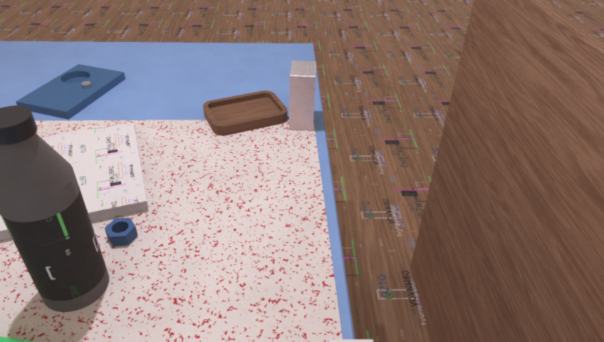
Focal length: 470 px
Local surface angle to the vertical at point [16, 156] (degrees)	23
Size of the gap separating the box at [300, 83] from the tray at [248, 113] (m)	0.005
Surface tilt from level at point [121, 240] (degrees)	90
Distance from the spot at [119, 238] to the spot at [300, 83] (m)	0.285
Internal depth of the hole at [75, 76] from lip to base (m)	0.010
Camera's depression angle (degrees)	37
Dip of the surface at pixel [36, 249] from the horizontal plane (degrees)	90
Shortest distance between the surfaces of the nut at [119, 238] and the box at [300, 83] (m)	0.248
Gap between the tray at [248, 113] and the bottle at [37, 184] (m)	0.239
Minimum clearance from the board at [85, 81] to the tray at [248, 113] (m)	0.167
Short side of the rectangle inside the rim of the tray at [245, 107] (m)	0.061
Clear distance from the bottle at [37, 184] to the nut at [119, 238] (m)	0.023
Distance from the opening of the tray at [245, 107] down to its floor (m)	0.008
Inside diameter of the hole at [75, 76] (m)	0.043
